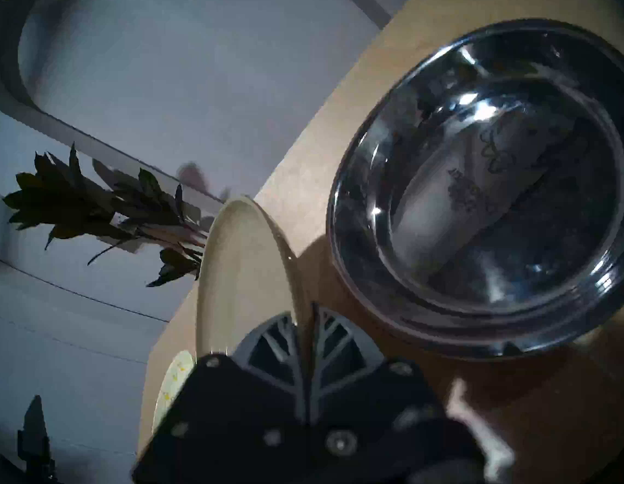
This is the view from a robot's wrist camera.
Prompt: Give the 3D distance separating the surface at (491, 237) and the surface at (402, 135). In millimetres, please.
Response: 104 millimetres

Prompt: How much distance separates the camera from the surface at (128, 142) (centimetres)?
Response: 132.4 centimetres

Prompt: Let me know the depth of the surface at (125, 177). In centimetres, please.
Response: 125.5 centimetres

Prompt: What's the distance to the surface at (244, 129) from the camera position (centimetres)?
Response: 144.4 centimetres

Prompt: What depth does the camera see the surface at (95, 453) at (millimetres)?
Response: 1721 millimetres

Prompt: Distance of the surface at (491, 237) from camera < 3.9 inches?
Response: Nope

